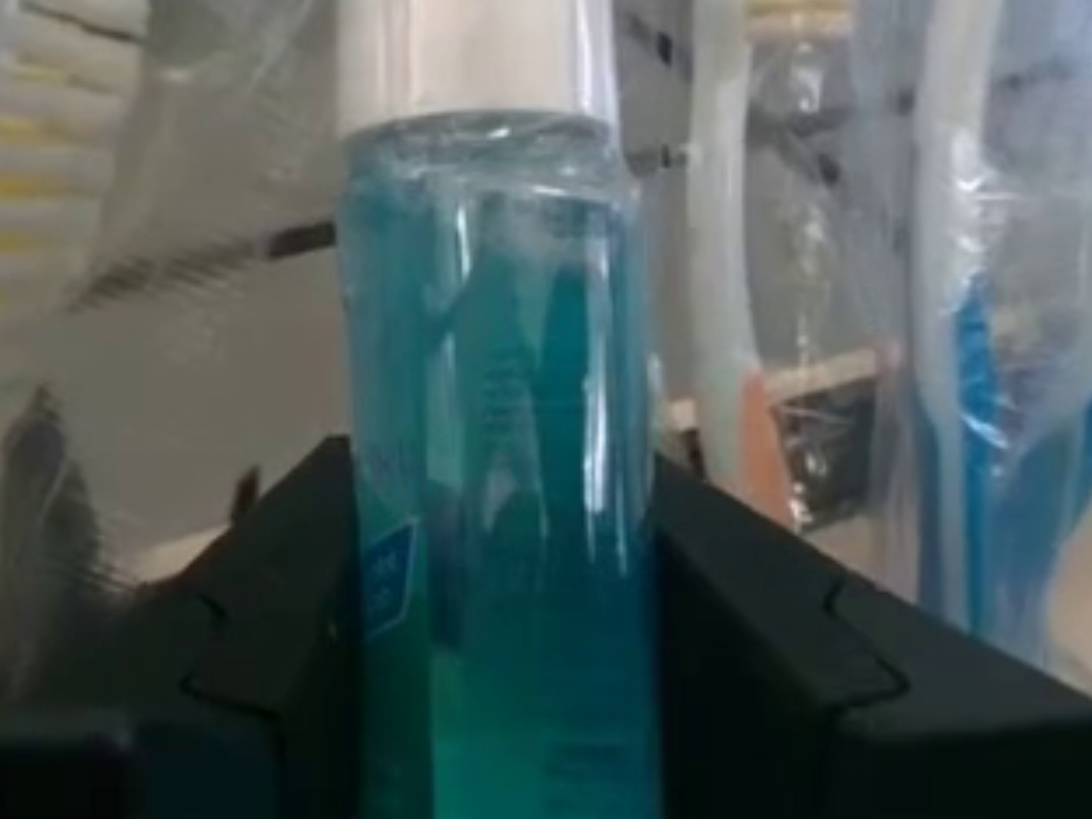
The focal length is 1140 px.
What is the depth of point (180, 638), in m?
0.066
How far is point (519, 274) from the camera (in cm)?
8.3
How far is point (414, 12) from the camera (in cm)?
8.7
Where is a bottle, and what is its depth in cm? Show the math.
Pixel: (491, 229)
Opposite edges: (355, 384), (646, 374)
Size in the image = sqrt((646 - 355)**2 + (384 - 374)**2) = 291 px
Real size ~ 2.2 cm
Distance = focal length * real size / size in the image = 1140 * 2.2 / 291 = 8.6 cm
